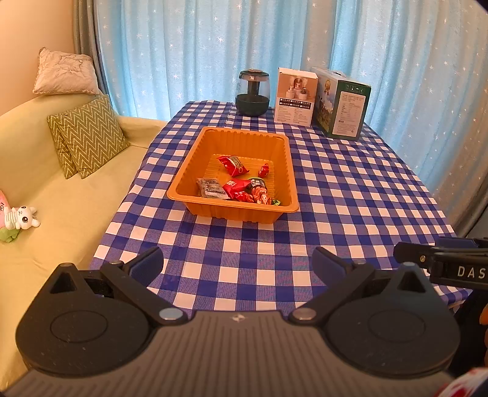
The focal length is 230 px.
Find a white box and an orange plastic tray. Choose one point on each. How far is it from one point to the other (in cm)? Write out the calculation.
White box: at (295, 96), depth ≈ 70.8 cm
Orange plastic tray: at (284, 159), depth ≈ 48.3 cm
Gap across the image ≈ 27.1 cm
Depth gap = 70.8 − 48.3 = 22.5 cm
Straight-line distance = √(gap across the image² + depth gap²) = √(27.1² + 22.5²) = 35.2 cm
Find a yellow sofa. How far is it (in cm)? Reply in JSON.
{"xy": [46, 189], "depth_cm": 91.2}
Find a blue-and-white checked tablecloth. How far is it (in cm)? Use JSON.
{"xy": [351, 198], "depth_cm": 47.7}
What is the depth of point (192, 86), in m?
1.122
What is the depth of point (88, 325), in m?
0.046
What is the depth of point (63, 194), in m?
0.909
